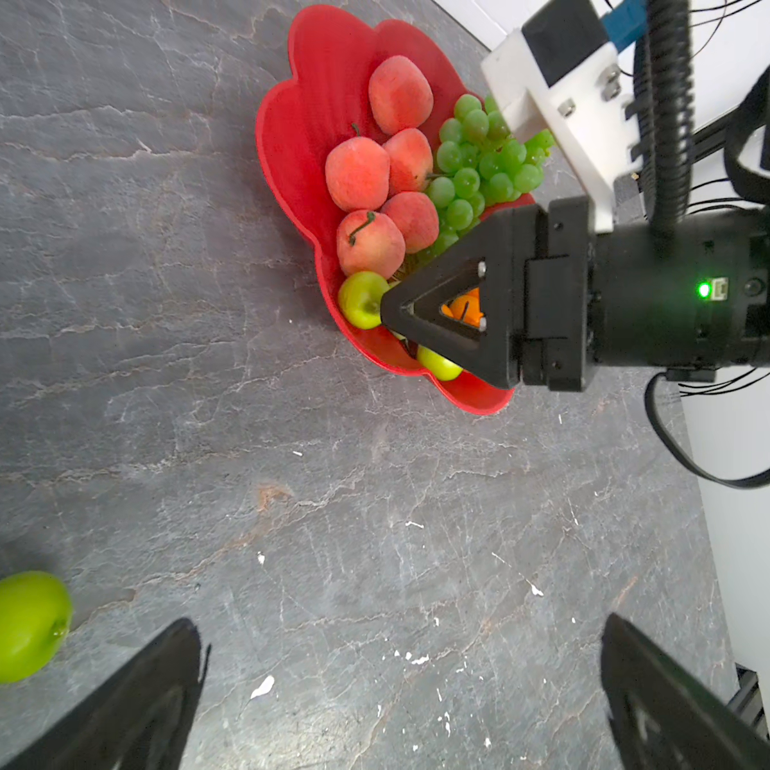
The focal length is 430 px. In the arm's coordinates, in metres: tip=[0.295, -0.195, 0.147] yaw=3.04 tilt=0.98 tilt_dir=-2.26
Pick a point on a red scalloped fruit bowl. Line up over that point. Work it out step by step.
Red scalloped fruit bowl: pixel (310, 110)
Spot straight below the gripper: (207, 580)
Gap right in the image ≈ 0.020 m
Gap up in the image ≈ 0.242 m
Image right, in the arm's axes = (cos(yaw), sin(yaw)) = (cos(3.04), sin(3.04)) = (-0.995, 0.101)
Image up, in the arm's axes = (-sin(yaw), cos(yaw)) = (-0.101, -0.995)
Move = gap right × image right + gap up × image up = 0.020 × (-0.995, 0.101) + 0.242 × (-0.101, -0.995) = (-0.044, -0.239) m
New position = tip + move = (0.295, -0.195) + (-0.044, -0.239) = (0.251, -0.434) m
Distance to move = √((-0.044)² + (-0.239)²) = 0.243 m
Already lined up (within 0.02 m)? 0.243 ≥ 0.02, so no
